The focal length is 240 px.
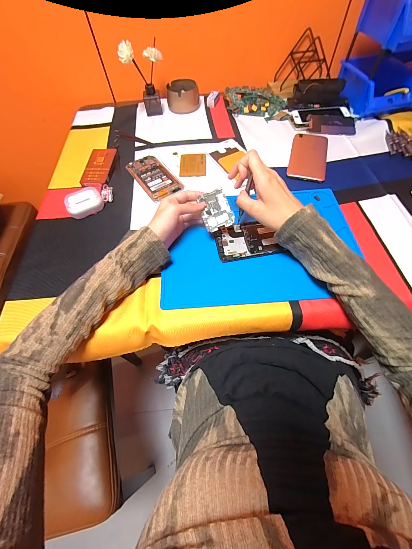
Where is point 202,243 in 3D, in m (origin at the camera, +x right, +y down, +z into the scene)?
(-0.006, -0.053, 0.414)

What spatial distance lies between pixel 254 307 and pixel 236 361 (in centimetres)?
9.3

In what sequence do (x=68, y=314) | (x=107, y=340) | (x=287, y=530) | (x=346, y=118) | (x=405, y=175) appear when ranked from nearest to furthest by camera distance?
1. (x=287, y=530)
2. (x=68, y=314)
3. (x=107, y=340)
4. (x=405, y=175)
5. (x=346, y=118)

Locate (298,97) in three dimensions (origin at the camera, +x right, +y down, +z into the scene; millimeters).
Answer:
(238, -457, 623)

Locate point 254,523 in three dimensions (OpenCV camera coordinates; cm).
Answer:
(3.3, 17.0, 16.4)

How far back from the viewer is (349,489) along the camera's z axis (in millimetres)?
205

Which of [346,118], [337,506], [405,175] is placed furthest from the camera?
[346,118]

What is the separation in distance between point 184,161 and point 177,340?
1.251 feet

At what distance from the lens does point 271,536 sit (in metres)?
0.156

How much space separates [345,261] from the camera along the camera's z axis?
1.005 feet

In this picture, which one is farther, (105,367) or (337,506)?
(105,367)

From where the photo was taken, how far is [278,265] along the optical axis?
37.9 centimetres

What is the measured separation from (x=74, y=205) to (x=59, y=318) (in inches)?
9.62

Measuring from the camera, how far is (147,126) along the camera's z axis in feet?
2.042

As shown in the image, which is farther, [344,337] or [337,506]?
[344,337]

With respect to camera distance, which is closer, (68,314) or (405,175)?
(68,314)

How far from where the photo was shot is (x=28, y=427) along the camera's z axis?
0.235 meters

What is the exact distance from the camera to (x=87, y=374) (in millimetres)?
599

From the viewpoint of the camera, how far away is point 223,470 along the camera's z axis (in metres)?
0.219

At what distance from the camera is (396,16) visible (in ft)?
1.514

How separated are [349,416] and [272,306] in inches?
7.20

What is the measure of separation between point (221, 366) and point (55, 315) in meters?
0.243

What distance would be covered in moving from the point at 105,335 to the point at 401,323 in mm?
384
